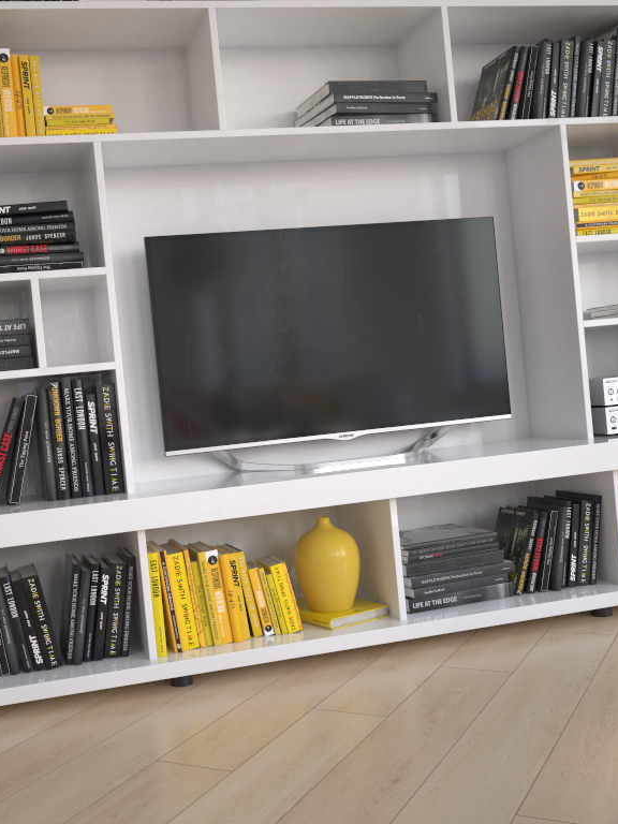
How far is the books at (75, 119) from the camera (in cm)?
263.3
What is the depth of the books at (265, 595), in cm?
261.4
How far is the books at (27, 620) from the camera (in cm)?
250.6
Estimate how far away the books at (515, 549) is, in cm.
282.4
